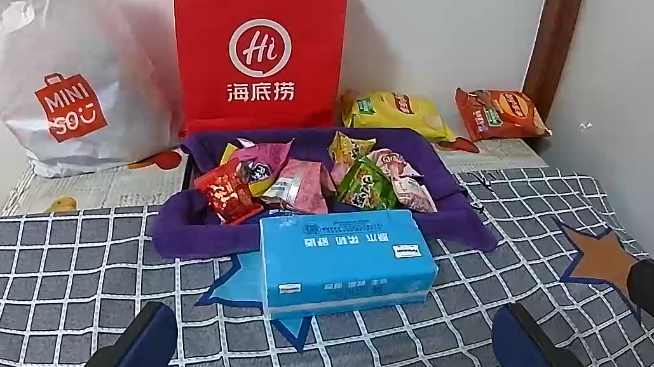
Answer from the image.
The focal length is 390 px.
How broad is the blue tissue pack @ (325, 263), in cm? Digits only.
9

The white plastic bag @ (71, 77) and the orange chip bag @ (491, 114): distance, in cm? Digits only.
68

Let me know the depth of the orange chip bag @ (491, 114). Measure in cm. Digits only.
68

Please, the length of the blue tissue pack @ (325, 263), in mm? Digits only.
152

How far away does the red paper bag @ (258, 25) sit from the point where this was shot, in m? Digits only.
0.47

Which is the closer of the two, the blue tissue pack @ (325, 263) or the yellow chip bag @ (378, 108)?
blue tissue pack

